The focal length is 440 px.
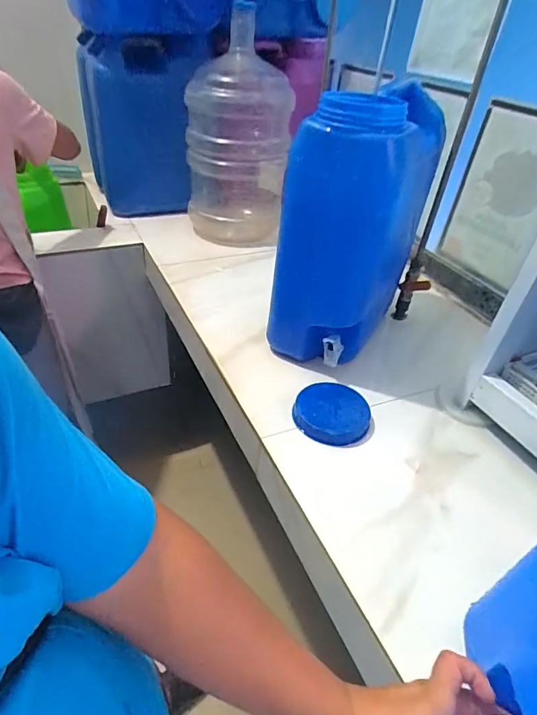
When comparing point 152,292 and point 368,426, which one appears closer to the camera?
point 368,426

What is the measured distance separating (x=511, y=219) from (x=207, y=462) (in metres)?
1.27

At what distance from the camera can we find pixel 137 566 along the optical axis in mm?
304

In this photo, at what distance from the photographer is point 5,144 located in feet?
2.81

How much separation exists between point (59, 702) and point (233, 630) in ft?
0.43

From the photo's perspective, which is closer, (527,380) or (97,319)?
(527,380)

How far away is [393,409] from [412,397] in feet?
0.20

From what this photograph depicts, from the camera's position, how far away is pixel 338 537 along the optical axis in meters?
0.55

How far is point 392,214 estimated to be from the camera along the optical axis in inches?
25.43

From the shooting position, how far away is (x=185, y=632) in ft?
1.07

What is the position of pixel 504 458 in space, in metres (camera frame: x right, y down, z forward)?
(0.357, 0.155, 0.677)

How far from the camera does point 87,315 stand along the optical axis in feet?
3.92

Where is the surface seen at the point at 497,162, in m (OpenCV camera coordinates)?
(0.459, -0.390, 0.938)

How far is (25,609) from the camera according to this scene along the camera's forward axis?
0.21 metres

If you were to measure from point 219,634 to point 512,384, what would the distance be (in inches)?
22.74

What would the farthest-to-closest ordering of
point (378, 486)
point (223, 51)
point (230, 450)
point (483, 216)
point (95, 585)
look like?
point (230, 450) > point (223, 51) > point (483, 216) > point (378, 486) > point (95, 585)

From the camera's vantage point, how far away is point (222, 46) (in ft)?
3.57

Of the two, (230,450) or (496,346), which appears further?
(230,450)

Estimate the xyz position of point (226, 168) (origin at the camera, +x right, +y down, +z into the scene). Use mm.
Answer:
(-106, -463, 1106)

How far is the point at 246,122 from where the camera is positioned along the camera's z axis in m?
1.06

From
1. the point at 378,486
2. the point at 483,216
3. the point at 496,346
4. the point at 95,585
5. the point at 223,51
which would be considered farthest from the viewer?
the point at 223,51

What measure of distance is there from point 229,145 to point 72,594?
1035 millimetres

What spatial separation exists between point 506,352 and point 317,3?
1.04 m
